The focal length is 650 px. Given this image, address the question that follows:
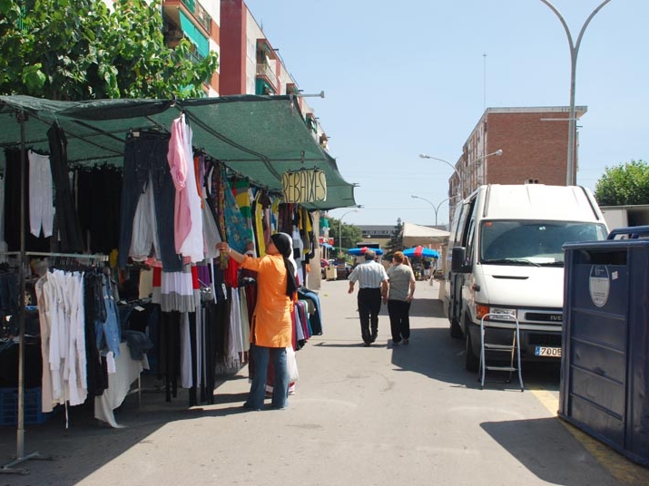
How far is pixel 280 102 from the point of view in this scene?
6.28 metres

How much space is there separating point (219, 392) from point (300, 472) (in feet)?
10.9

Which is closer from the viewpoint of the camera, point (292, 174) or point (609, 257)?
point (609, 257)

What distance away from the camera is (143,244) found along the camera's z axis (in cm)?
626

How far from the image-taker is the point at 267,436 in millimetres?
6267

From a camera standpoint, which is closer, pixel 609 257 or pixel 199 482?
pixel 199 482

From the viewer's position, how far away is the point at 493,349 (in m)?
8.86

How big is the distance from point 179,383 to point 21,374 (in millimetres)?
2011

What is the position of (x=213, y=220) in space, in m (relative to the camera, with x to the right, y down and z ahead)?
(-1.26, -0.25, 7.36)

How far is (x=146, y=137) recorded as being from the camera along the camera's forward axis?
640cm

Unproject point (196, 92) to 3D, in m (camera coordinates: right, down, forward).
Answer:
(-2.42, -2.84, 12.22)

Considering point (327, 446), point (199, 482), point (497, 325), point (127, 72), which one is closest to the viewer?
point (199, 482)

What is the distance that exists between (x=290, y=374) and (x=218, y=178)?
8.25 ft

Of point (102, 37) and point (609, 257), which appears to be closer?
point (609, 257)

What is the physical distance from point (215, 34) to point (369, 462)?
3106 centimetres

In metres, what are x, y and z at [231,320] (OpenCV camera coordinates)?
(-1.20, 1.00, 8.31)

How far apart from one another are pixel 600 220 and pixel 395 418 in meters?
5.41

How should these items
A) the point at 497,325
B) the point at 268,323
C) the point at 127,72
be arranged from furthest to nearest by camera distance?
the point at 127,72, the point at 497,325, the point at 268,323

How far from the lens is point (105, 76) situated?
9960mm

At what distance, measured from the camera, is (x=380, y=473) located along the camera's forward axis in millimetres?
5209

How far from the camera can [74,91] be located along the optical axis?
9887 mm

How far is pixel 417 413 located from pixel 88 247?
14.2 ft

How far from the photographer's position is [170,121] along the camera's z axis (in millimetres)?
7128
